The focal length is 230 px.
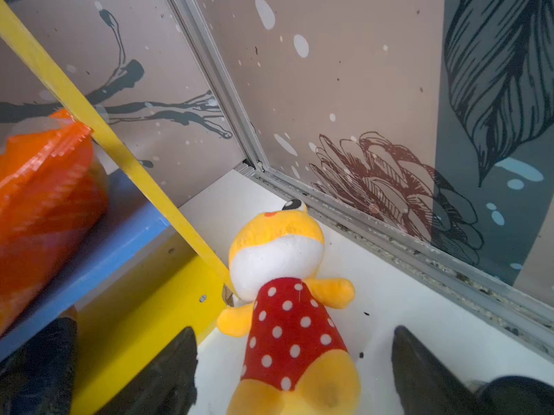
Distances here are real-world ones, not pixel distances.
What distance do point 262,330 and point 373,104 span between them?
0.226 meters

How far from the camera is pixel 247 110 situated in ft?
1.604

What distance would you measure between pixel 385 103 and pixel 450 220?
0.142m

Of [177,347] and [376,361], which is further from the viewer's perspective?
[376,361]

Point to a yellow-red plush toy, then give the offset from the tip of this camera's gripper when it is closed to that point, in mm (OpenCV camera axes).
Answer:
(277, 258), offset (-5, -5, 123)

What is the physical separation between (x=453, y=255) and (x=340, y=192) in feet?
0.591

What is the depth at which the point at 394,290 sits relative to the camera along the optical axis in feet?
0.747

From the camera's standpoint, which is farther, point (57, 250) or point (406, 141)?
point (406, 141)

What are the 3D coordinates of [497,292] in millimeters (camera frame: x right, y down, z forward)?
(232, 84, 227)

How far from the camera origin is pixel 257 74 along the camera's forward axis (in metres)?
0.375

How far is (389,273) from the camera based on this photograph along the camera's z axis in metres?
0.242

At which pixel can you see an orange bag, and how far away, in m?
[25, 201], 0.145 m

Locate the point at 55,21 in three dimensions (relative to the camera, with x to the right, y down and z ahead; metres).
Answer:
(-0.319, -0.254, 0.362)

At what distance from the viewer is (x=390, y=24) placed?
0.176 meters

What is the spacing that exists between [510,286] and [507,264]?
0.027 m

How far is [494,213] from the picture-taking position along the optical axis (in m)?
0.202

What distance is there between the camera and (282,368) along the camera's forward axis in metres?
0.166

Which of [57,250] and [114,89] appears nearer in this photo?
[57,250]

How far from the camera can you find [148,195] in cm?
17.8
